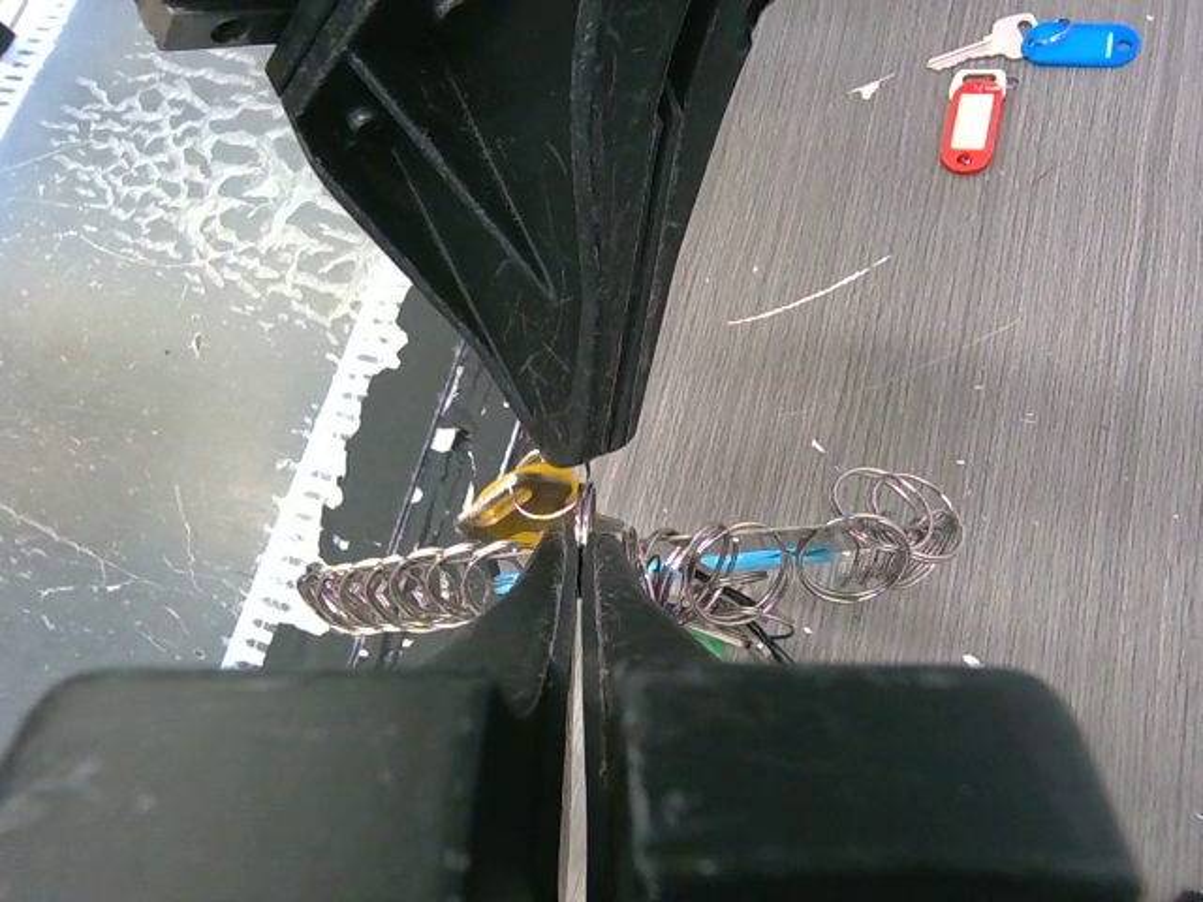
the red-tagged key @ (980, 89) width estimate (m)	0.022
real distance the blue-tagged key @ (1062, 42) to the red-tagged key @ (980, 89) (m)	0.045
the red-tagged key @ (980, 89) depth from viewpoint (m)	0.348
